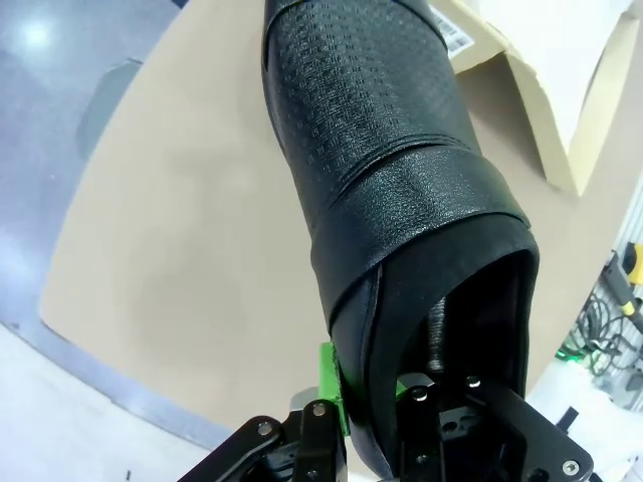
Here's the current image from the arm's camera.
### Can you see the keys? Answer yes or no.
no

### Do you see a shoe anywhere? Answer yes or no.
yes

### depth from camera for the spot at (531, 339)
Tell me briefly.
About 416 mm from the camera.

